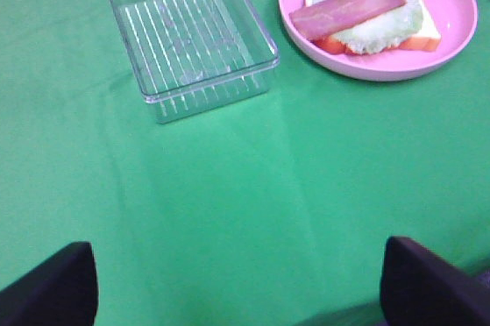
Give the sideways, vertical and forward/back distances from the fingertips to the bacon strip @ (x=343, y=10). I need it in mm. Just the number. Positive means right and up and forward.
(+117, +53, +380)
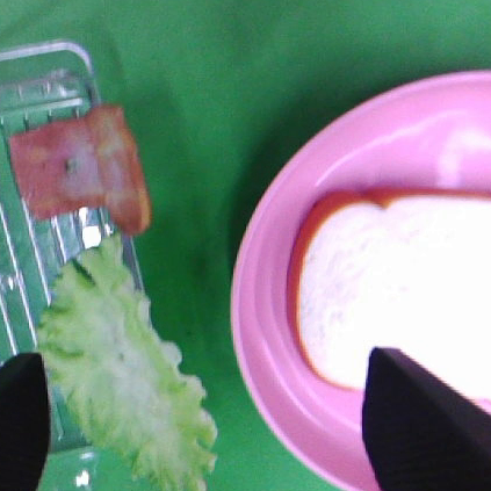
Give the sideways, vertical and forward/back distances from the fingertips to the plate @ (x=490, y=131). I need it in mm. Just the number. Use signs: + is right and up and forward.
(+131, +26, +156)
